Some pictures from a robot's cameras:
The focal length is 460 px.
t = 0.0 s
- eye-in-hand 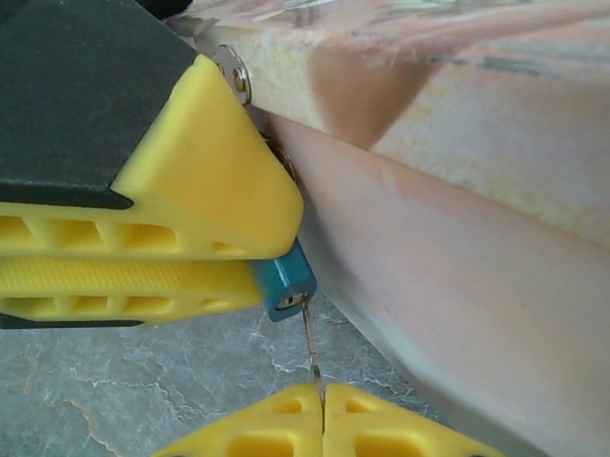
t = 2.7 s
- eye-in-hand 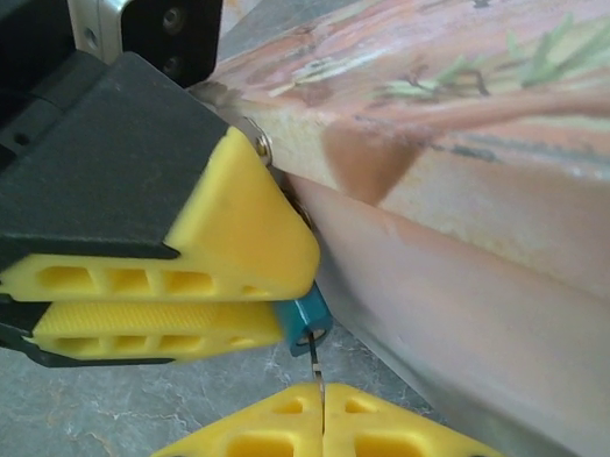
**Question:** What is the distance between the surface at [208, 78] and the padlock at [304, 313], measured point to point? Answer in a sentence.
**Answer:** The estimated distance from the padlock at [304, 313] to the surface at [208, 78] is 4.2 inches.

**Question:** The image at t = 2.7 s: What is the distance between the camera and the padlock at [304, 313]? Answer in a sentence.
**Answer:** From the lens, the padlock at [304, 313] is about 4.4 inches away.

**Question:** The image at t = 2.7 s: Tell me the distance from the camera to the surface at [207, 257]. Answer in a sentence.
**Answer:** The distance between the lens and the surface at [207, 257] is 3.5 inches.

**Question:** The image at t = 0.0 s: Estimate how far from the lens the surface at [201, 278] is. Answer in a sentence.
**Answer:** The estimated depth of the surface at [201, 278] from the camera is 4.0 inches.

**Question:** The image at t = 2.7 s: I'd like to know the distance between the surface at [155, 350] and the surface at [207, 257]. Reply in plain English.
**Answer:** Straight-line distance, the surface at [155, 350] to the surface at [207, 257]: 1.8 inches.

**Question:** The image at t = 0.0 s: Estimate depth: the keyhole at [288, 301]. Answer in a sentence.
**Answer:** The camera is separated from the keyhole at [288, 301] by 4.2 inches.

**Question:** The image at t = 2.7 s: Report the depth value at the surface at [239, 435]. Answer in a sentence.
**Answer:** The surface at [239, 435] appears at a camera distance of 2.8 inches.

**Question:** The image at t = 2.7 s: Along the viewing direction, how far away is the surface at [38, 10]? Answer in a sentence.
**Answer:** Looking through the camera, the surface at [38, 10] is about 3.9 inches away.

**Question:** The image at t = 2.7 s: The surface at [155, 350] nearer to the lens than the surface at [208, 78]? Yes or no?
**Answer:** Yes.

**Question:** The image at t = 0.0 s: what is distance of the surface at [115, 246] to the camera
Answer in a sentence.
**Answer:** The depth of the surface at [115, 246] is 3.2 inches.

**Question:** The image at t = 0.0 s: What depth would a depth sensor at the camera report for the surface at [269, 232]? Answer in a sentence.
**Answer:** The distance between the camera and the surface at [269, 232] comes out to 3.7 inches.

